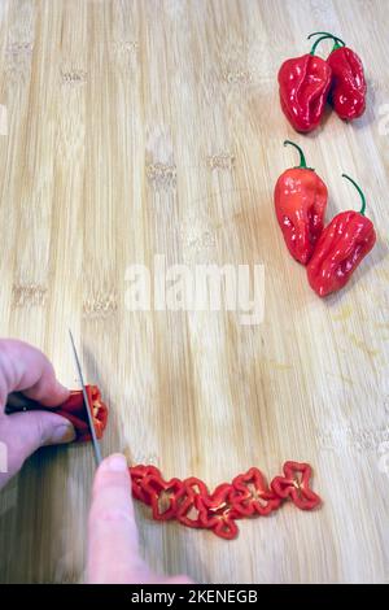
What's the 3D distance the sliced pepper ring located at (253, 495) to the red chili pepper located at (341, 249), in millimeters?
136
How far are the knife blade located at (86, 404) and the whole red pepper located at (300, 208) from each other, in millimeters?
160
How much is the width of the whole red pepper located at (300, 208), in millimeters?
27
what is distance of the sliced pepper ring located at (253, 495) to the camera
In millimeters, please.
413
What would you say the width of the sliced pepper ring located at (253, 495) is, in millimeters?
22
Figure out the length of the whole red pepper located at (300, 208). In millimeters, please.
65
